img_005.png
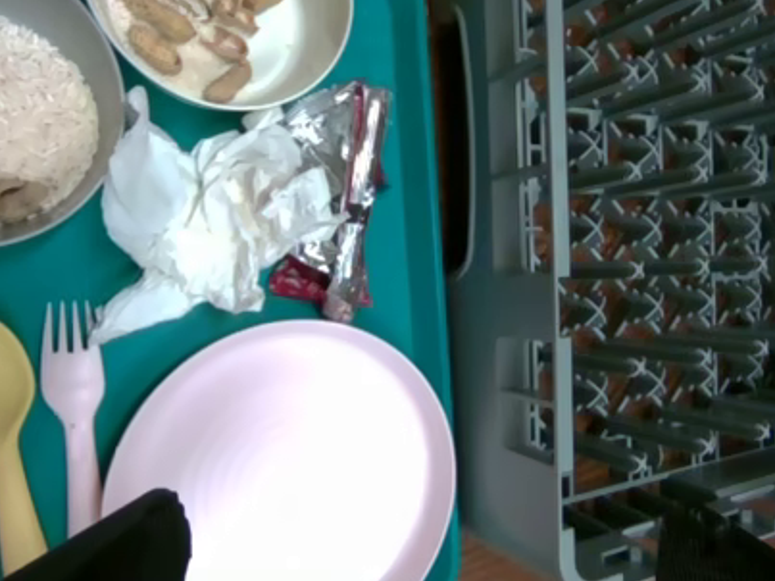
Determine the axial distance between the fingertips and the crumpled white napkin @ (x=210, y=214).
211 millimetres more.
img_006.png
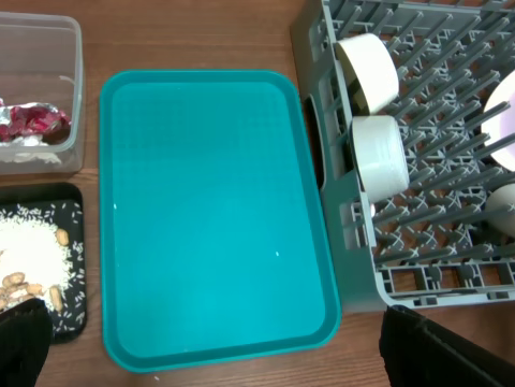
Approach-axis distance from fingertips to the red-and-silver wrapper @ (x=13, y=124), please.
Something like 342 millimetres.
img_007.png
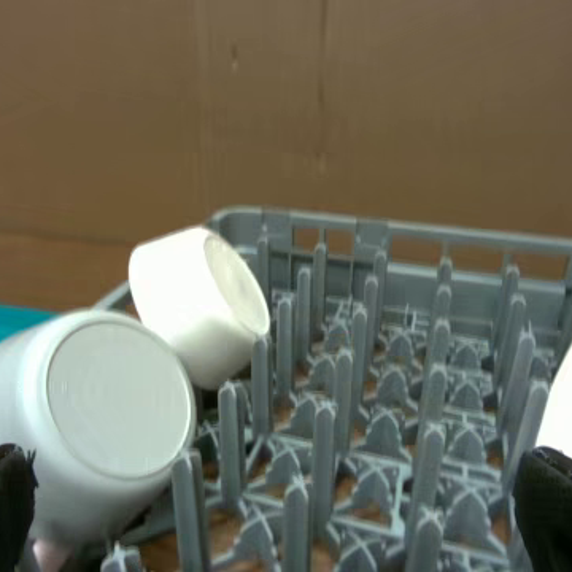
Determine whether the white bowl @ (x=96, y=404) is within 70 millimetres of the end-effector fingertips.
no
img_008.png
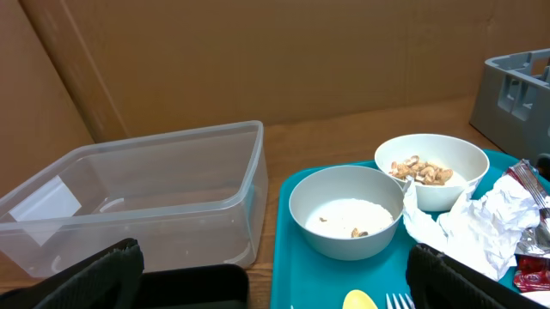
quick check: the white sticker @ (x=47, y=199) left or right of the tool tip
The white sticker @ (x=47, y=199)? left.
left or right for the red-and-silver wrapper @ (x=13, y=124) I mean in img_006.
Easy: left.
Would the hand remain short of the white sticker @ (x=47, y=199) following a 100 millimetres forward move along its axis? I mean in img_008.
yes
